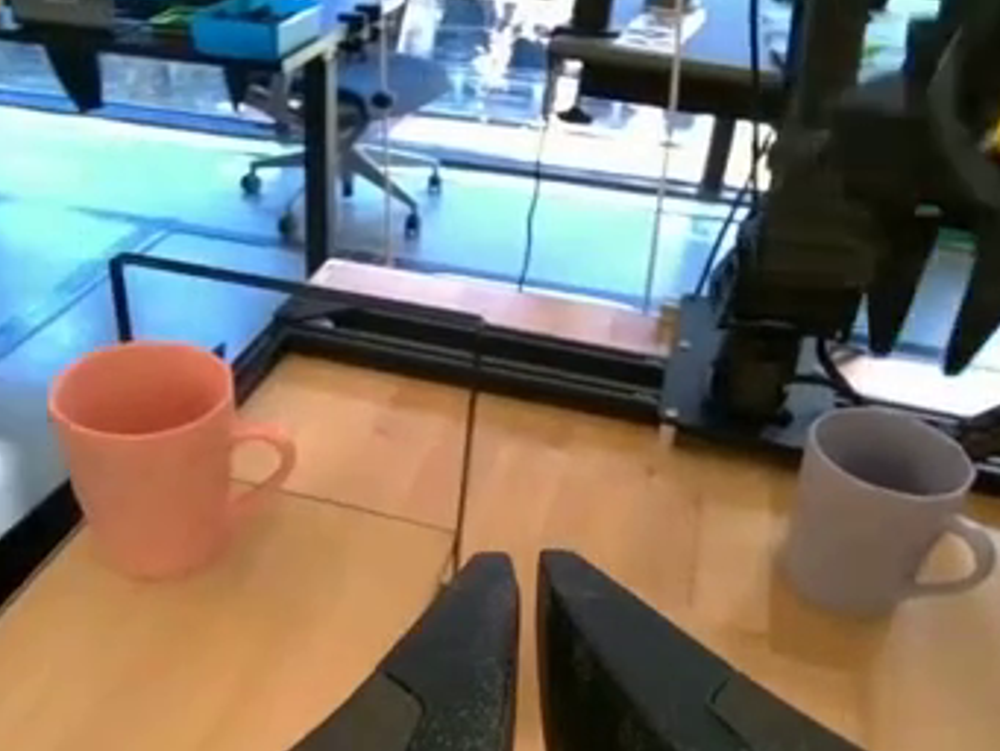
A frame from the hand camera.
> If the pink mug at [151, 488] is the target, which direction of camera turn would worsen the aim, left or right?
right
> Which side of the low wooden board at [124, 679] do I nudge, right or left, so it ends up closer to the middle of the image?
left
